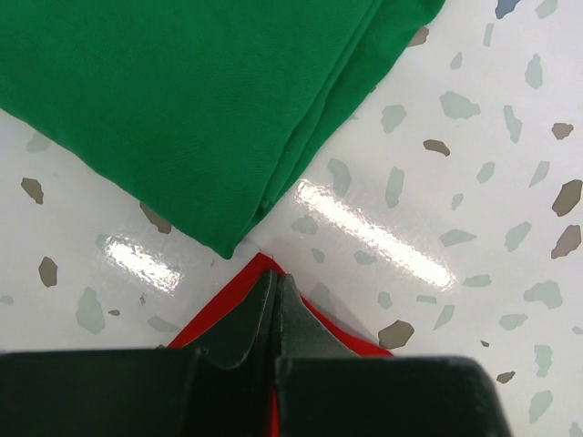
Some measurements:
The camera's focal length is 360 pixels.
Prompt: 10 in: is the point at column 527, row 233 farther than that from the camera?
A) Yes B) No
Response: B

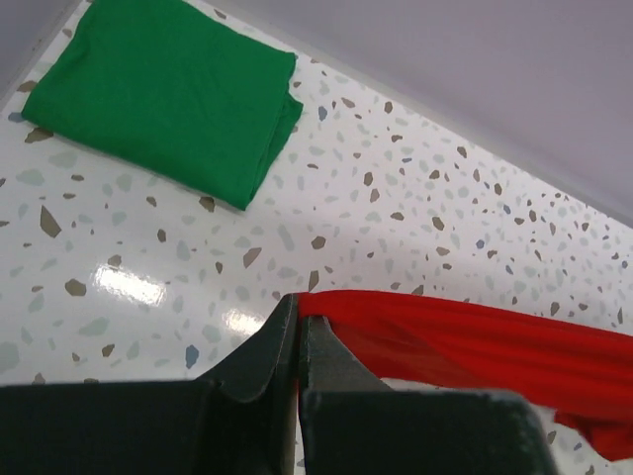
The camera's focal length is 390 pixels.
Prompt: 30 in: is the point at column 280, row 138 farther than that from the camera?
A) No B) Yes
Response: A

